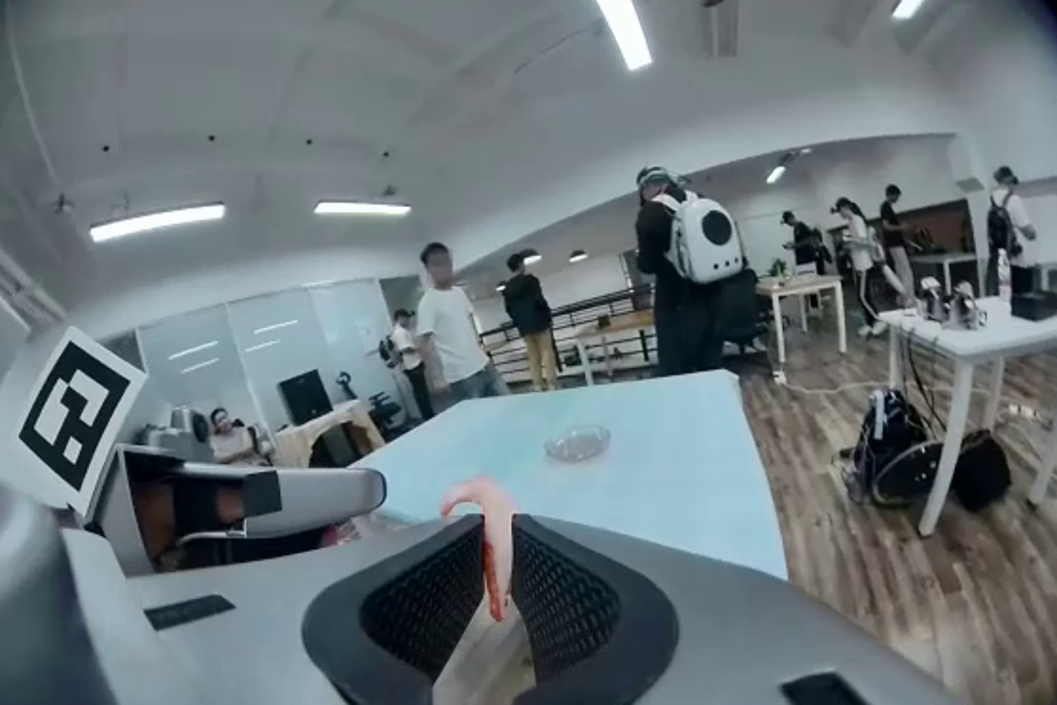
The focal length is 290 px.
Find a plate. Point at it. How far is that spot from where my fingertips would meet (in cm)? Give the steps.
Where the fingertips would meet: at (491, 504), depth ≈ 10.7 cm
Plate: at (574, 442), depth ≈ 67.8 cm
Ahead = object depth - fingertip depth = 67.8 - 10.7 = 57.1 cm
Right of the fingertips ≈ 16.7 cm
Down from the fingertips ≈ 12.5 cm
Straight-line distance = √(ahead² + right² + down²) = √(57.1² + 16.7² + 12.5²) = 60.8 cm
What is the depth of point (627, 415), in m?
0.746
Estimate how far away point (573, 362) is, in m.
4.250
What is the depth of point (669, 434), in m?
0.591
